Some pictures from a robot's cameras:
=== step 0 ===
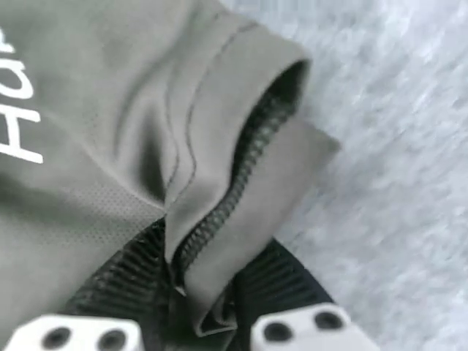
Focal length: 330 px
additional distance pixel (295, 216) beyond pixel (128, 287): 1.4 inches
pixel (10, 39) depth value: 3.8 inches
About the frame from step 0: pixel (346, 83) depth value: 4.0 inches
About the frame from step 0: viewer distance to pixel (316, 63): 3.9 inches
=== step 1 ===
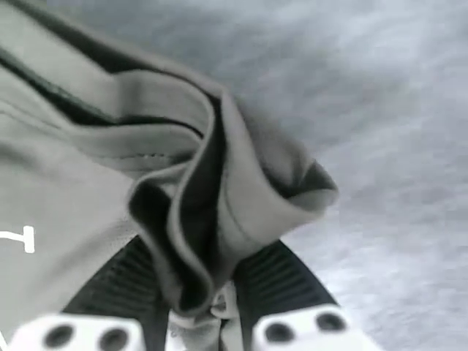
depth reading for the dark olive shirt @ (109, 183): 4.8 inches
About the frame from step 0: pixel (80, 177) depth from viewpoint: 4.5 inches
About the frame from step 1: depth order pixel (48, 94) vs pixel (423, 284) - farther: pixel (423, 284)
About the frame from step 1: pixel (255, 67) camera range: 4.2 inches
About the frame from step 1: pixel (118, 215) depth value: 5.0 inches
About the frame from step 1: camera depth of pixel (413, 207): 5.1 inches
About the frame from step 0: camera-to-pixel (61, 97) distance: 4.0 inches
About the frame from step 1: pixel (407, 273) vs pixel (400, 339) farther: pixel (400, 339)
